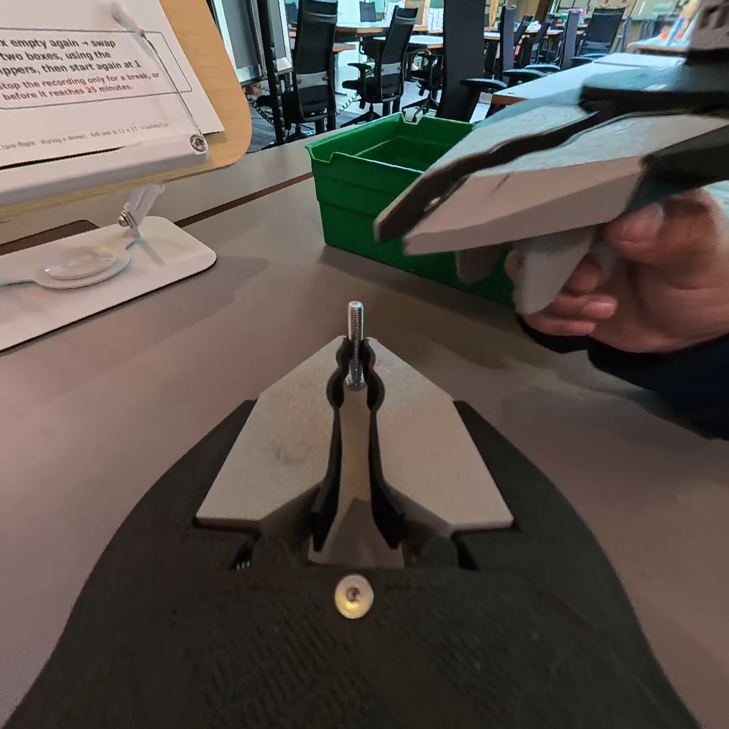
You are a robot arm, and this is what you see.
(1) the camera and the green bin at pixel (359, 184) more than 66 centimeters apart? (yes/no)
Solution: No
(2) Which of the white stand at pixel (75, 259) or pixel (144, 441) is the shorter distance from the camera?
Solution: Pixel (144, 441)
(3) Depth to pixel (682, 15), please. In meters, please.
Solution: ~4.289 meters
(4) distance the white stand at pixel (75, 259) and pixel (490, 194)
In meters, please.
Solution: ~0.413 meters
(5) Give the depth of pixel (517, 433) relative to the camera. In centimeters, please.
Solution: ~22.6 centimeters
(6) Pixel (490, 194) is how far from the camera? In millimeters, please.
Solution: ~92 millimeters
